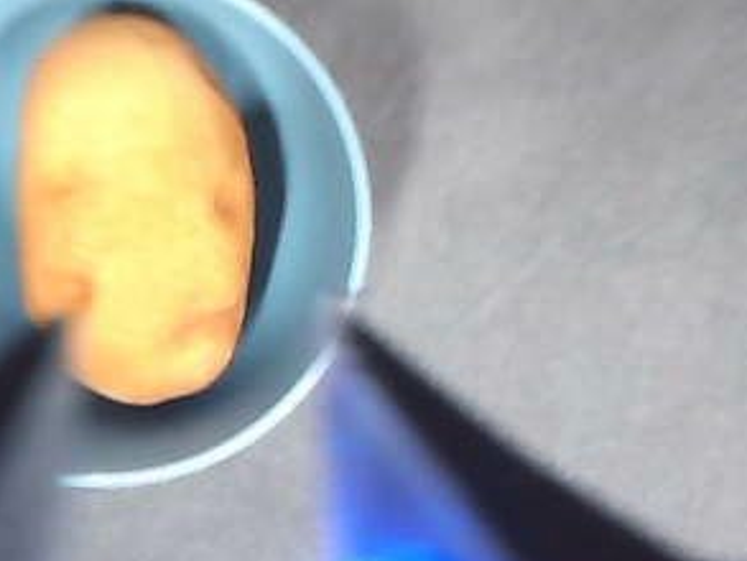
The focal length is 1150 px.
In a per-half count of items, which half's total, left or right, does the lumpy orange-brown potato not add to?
right
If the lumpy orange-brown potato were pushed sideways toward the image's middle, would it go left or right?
right
